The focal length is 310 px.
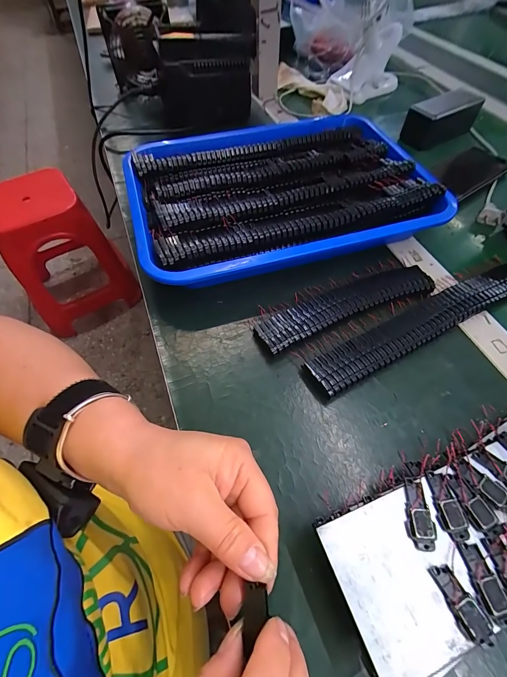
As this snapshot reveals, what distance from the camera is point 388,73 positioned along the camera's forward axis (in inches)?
25.36

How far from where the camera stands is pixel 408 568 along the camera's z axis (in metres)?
0.18

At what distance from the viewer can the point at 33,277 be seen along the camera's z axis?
1.09 metres

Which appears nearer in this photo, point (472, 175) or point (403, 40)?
point (472, 175)

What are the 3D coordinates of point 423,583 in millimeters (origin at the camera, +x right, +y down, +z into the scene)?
(98, 141, 182)

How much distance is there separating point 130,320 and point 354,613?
48.91 inches

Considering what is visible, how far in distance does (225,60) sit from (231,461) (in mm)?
593

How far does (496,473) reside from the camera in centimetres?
21.1

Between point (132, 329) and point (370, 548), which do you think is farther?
point (132, 329)

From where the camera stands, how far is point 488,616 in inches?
6.75

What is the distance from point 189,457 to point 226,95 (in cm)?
58.2

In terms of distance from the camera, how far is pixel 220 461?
0.18m

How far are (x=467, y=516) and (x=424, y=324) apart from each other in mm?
170

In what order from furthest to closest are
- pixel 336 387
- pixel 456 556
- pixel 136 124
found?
pixel 136 124 > pixel 336 387 > pixel 456 556

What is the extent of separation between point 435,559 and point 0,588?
239 millimetres

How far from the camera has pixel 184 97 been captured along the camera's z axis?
53.5 centimetres

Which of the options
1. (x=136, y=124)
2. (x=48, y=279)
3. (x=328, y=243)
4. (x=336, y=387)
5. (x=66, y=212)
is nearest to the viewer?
(x=336, y=387)

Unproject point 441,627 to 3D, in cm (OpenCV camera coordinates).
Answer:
(10.3, 15.8, 17.1)

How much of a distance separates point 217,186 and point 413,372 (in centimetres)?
30.2

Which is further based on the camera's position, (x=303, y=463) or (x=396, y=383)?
(x=396, y=383)

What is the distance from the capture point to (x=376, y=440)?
0.858 ft

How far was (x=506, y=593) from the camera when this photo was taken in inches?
6.95

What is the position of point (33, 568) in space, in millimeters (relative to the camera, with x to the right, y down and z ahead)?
(-121, 126, 173)
